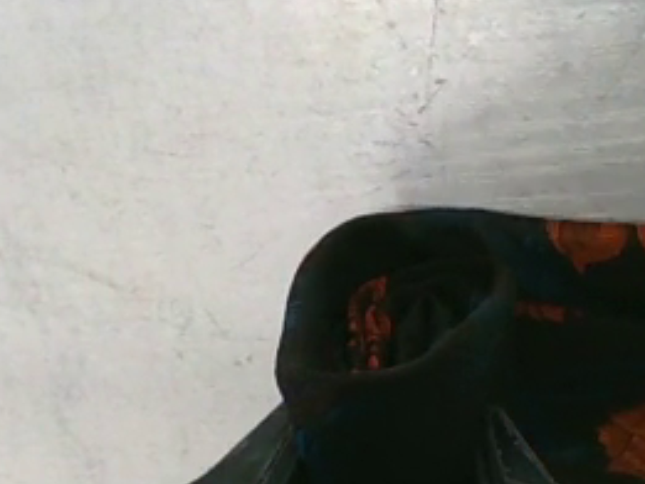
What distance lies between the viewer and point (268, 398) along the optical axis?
213 mm

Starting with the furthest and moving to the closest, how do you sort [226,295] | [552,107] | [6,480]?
1. [6,480]
2. [226,295]
3. [552,107]

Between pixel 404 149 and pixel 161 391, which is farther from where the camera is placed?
pixel 161 391

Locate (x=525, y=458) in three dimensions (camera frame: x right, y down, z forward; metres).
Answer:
(0.024, 0.025, 0.110)

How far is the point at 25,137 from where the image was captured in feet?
0.72

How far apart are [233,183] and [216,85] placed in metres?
0.02

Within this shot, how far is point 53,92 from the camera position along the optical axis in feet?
0.70

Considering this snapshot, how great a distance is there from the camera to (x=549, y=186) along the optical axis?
173mm

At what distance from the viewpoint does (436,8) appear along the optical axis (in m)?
0.17

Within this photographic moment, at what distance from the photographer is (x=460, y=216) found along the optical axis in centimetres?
17.8

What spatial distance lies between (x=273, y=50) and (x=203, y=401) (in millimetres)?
80

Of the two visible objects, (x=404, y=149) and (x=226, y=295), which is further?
(x=226, y=295)

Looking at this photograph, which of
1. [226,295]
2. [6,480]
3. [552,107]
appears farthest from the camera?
[6,480]

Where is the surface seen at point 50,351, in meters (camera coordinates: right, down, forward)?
(-0.063, 0.026, 0.235)

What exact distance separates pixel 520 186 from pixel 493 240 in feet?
0.04

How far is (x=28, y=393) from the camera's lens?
0.24m

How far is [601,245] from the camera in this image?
6.54 inches

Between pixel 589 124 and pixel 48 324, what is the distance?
13.4cm

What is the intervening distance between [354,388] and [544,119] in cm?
7.1

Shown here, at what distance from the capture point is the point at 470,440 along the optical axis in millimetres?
130

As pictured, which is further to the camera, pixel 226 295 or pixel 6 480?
pixel 6 480

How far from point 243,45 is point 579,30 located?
0.06 meters

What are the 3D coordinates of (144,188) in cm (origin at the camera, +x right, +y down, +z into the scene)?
(-3.7, -1.1, 21.0)
